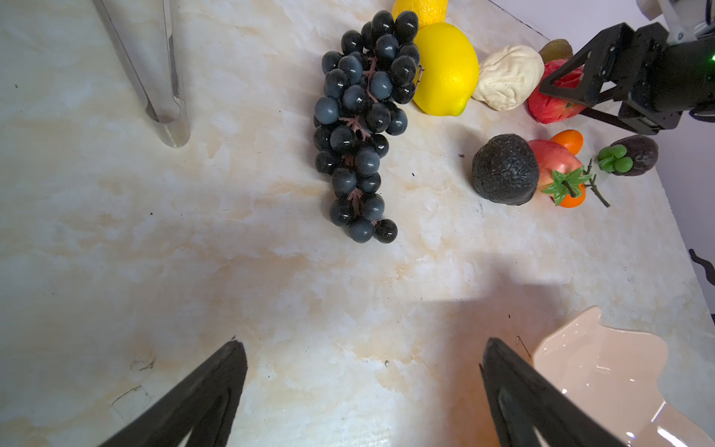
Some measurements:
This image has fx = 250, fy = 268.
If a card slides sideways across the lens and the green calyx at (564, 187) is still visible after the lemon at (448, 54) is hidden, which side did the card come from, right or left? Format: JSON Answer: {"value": "left"}
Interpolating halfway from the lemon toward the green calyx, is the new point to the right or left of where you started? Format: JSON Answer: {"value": "right"}
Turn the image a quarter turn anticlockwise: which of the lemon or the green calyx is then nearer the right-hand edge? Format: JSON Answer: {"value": "the green calyx"}
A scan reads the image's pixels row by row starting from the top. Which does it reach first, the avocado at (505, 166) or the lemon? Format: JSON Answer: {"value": "the lemon"}
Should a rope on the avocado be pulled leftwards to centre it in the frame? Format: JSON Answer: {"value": "yes"}
